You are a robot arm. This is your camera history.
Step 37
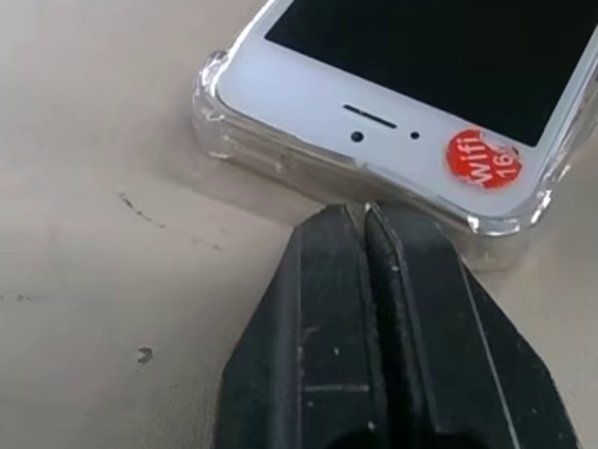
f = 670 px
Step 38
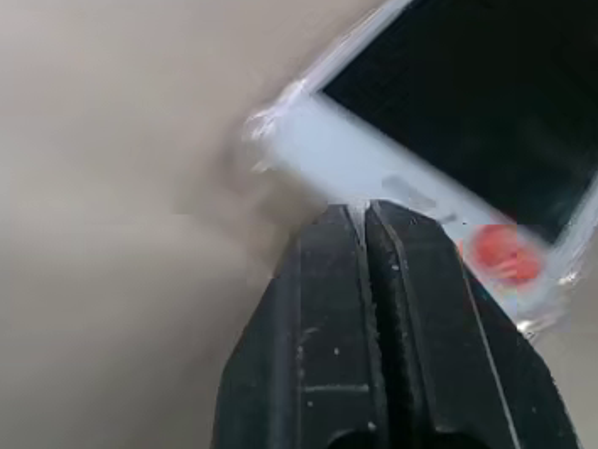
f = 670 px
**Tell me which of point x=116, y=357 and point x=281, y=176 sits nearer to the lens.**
point x=116, y=357

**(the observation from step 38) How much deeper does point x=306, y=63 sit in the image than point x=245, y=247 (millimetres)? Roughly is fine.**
approximately 21 millimetres

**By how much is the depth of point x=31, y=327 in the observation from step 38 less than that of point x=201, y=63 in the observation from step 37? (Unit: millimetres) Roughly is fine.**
33 millimetres

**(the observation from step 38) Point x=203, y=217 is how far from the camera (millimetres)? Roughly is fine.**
approximately 107 millimetres

